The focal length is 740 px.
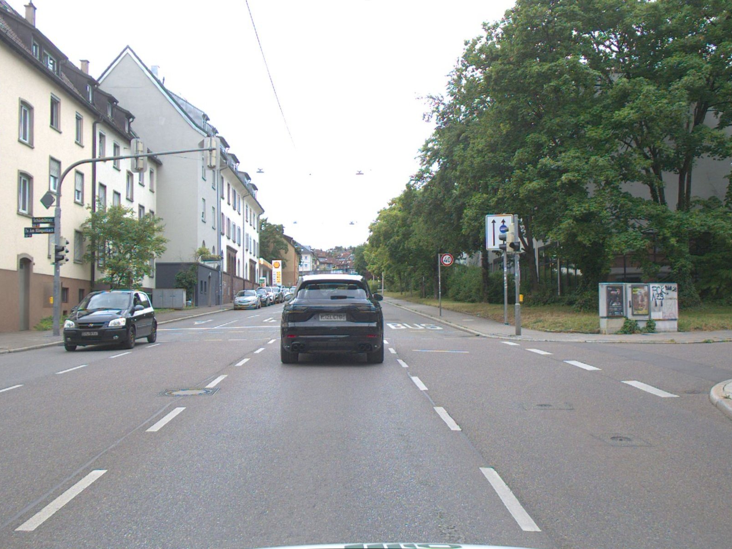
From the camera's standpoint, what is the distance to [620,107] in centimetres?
2789

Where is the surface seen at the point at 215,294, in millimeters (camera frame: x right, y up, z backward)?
(-12310, -1572, -60229)

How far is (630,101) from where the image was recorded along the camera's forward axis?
91.5 ft

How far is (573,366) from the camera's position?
13219mm

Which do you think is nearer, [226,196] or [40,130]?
[40,130]

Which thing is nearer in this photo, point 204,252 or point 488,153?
point 488,153

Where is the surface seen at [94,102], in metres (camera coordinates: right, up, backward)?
(-15.64, 9.47, -42.56)

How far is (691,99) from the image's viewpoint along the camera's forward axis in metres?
31.1

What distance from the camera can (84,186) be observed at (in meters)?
38.6

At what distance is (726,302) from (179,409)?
32393mm

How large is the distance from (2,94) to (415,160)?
1002 inches

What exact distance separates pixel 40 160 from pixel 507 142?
20.6 meters

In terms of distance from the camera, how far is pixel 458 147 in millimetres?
32333

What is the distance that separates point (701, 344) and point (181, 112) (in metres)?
44.5

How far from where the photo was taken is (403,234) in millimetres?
59248

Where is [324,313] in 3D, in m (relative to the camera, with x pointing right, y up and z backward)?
(-0.75, -0.66, -13.17)

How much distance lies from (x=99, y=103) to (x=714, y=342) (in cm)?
3826

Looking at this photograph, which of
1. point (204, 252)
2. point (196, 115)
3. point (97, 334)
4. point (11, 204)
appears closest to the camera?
point (97, 334)

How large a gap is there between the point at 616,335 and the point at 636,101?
9.78m

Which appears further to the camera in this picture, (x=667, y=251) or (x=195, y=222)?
(x=195, y=222)

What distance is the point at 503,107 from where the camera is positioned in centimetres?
2932

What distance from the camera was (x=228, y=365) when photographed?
13.8m

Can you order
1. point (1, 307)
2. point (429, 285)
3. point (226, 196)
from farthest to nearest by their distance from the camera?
1. point (429, 285)
2. point (226, 196)
3. point (1, 307)
